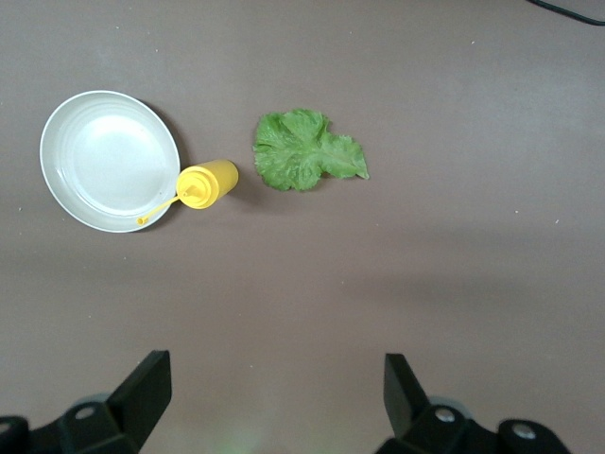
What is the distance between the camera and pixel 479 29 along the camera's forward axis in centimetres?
48.8

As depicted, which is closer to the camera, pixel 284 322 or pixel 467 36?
pixel 467 36

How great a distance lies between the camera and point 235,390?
0.62 metres

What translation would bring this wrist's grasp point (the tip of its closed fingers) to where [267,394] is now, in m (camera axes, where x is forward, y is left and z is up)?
(0.463, 0.053, -0.226)

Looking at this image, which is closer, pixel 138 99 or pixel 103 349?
pixel 138 99

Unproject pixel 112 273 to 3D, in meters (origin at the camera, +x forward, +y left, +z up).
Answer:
(0.578, 0.305, -0.072)

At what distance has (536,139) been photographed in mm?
521

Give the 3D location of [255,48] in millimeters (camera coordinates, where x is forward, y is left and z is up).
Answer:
(497, 67, 246)

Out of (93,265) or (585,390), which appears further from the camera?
(585,390)

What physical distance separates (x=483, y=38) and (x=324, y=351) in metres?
0.52

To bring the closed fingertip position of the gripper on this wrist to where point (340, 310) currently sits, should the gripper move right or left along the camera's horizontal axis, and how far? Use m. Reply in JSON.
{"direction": "right", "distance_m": 0.068}

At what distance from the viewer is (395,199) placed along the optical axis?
21.41 inches

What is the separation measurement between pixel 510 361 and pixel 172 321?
565 millimetres

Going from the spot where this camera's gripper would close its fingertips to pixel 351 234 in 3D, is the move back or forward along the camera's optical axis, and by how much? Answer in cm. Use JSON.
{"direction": "forward", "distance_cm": 39.3}

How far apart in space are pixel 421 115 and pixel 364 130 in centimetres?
8.2

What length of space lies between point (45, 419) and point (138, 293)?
309 millimetres

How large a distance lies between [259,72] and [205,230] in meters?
0.24

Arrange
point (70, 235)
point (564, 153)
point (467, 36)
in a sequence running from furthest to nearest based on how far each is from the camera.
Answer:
point (70, 235) → point (564, 153) → point (467, 36)

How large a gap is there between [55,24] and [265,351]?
56.5 centimetres

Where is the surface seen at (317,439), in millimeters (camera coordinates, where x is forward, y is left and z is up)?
(647, -22, -375)

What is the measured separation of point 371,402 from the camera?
0.63 meters

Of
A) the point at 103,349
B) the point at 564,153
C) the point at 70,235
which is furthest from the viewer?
the point at 103,349

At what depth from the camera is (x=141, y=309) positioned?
59.2cm

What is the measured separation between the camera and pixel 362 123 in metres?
0.52

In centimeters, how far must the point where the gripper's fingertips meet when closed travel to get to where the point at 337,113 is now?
42.0

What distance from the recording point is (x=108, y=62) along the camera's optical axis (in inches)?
19.81

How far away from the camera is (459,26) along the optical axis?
1.597 feet
